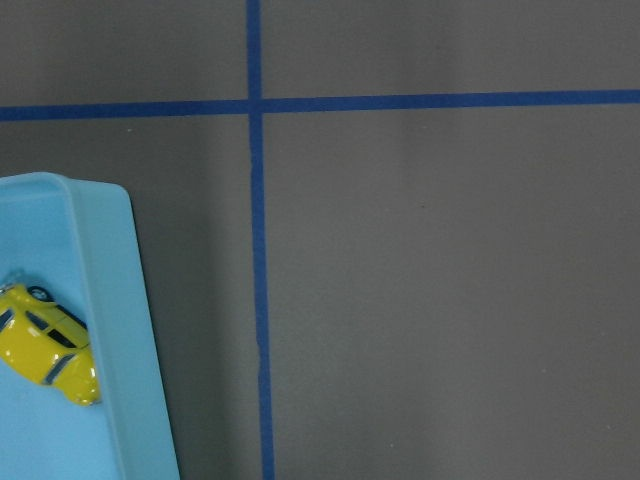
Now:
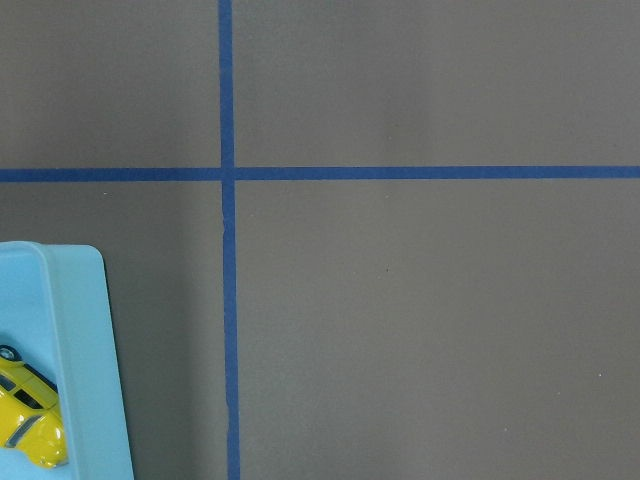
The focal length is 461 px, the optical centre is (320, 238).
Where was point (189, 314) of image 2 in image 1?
[218, 254]
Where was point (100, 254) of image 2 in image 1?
[127, 193]
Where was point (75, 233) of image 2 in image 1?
[100, 171]
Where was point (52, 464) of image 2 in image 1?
[88, 401]
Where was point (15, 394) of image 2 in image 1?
[49, 333]
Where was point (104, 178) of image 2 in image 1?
[126, 112]
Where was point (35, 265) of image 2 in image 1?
[61, 204]
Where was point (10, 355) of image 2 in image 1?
[42, 296]
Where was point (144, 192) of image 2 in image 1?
[168, 127]
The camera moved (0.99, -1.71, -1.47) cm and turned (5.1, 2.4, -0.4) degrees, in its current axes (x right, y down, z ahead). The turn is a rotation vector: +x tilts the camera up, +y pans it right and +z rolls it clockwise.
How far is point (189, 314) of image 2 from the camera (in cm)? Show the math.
Same point in image 1: (218, 254)
Lens distortion: small
Without the rotation = (218, 254) rotated by (-5.1, -2.4, 0.4) degrees = (196, 295)
Disparity in y = 295 - 314 = -19 px
Pixels from centre = 295 - 238 = 57 px
Depth = (focal length * move down - pixels from centre * move ahead) / disparity = (461 * (-1.71) - 57 * (-1.47)) / (-19) = (-788.31 - (-83.79)) / (-19) = -704.52 / (-19) = 37.1 cm
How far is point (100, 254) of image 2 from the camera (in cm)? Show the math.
Same point in image 1: (127, 193)
Lens distortion: small
Without the rotation = (127, 193) rotated by (-5.1, -2.4, 0.4) degrees = (105, 232)
Disparity in y = 232 - 254 = -22 px
Pixels from centre = 232 - 238 = -6 px
Depth = (focal length * move down - pixels from centre * move ahead) / disparity = (461 * (-1.71) - (-6) * (-1.47)) / (-22) = (-788.31 - 8.82) / (-22) = -797.13 / (-22) = 36.2 cm
